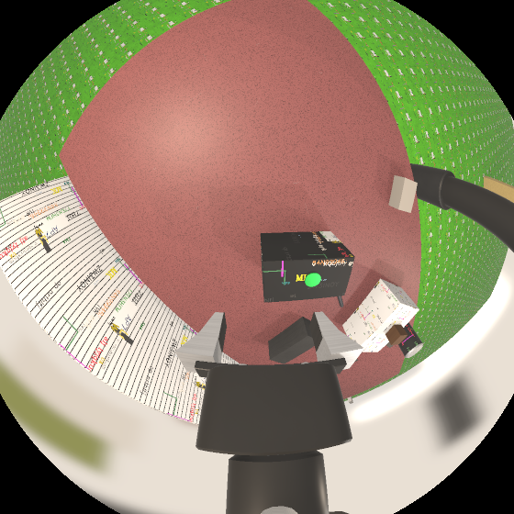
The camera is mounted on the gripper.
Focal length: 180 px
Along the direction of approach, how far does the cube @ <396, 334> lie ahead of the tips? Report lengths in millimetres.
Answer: 75 mm.
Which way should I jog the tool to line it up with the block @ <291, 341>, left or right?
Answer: Right.
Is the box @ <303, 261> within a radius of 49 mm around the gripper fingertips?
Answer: No.
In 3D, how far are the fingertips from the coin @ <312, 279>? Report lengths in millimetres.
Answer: 105 mm.
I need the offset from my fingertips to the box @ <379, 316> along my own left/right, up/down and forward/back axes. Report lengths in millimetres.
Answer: Right: 245 mm, down: 145 mm, forward: 115 mm.
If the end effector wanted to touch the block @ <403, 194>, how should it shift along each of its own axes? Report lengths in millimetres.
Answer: Right: 232 mm, up: 95 mm, forward: 147 mm.
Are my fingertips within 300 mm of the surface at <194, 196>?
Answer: Yes.
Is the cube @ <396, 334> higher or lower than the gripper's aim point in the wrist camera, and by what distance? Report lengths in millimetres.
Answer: Down: 169 mm.
